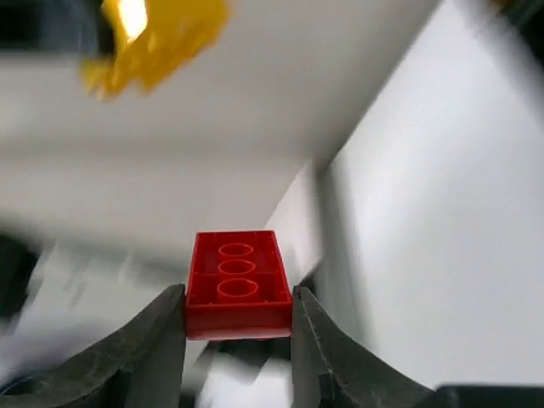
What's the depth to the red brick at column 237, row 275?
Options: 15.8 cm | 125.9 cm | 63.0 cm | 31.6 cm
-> 15.8 cm
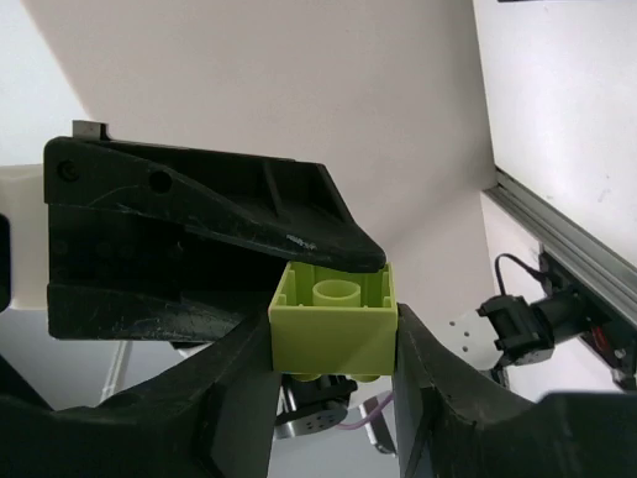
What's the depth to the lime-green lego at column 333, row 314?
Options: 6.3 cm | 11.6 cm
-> 11.6 cm
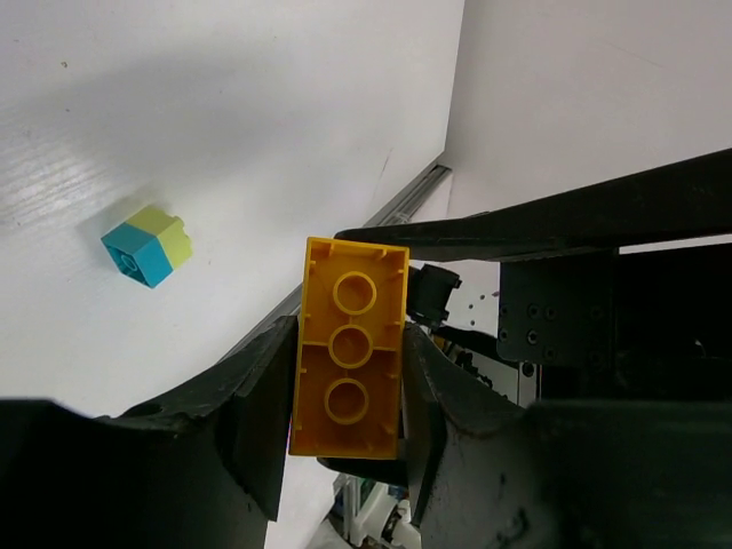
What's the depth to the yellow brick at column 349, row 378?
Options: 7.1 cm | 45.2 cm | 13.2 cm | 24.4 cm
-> 13.2 cm
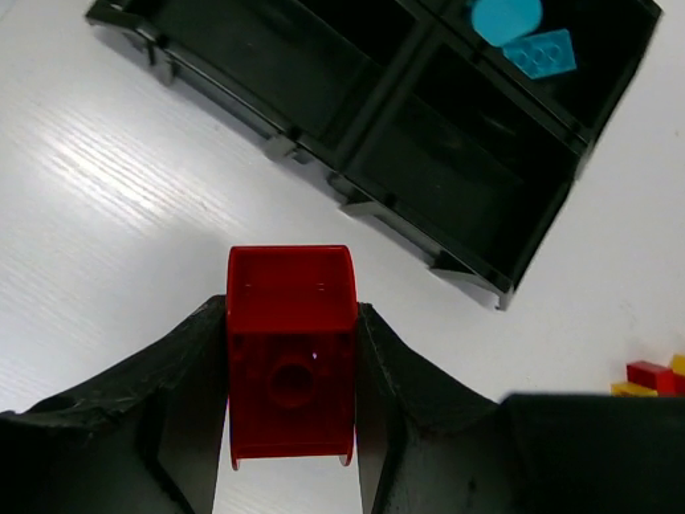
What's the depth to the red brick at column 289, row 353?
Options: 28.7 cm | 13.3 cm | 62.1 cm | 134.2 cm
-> 13.3 cm
